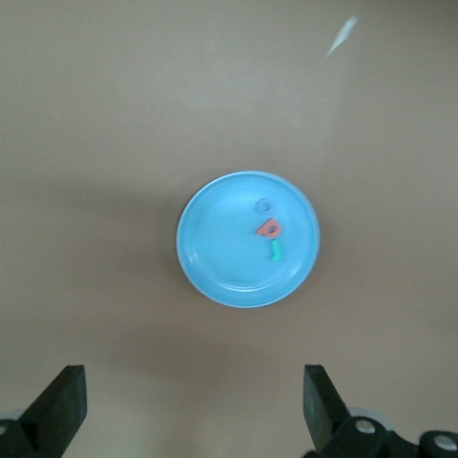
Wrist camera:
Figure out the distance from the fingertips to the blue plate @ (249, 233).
roughly 37.8 centimeters

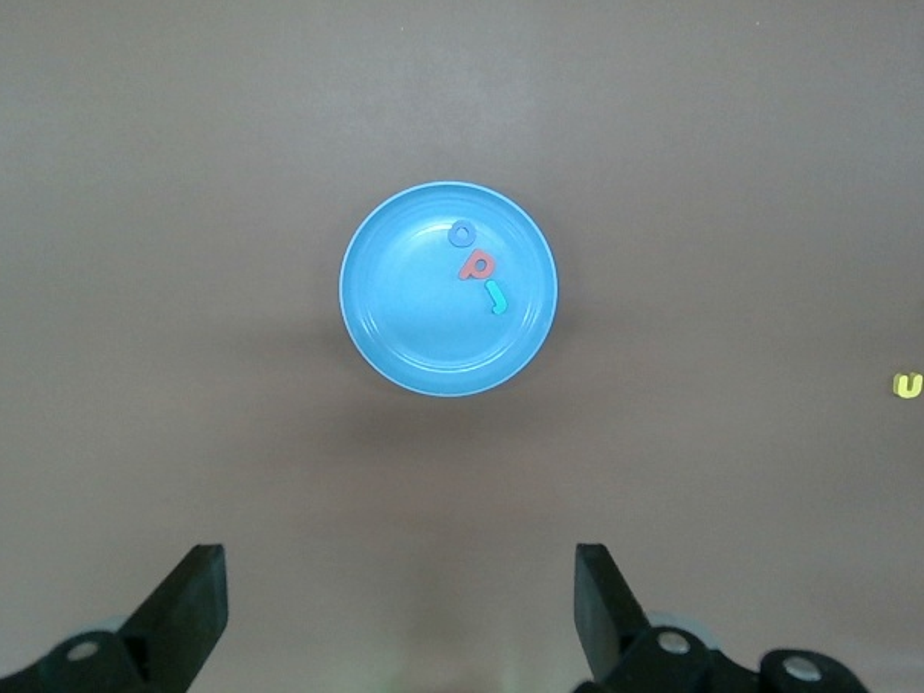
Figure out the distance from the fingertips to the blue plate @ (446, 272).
roughly 40.5 centimeters

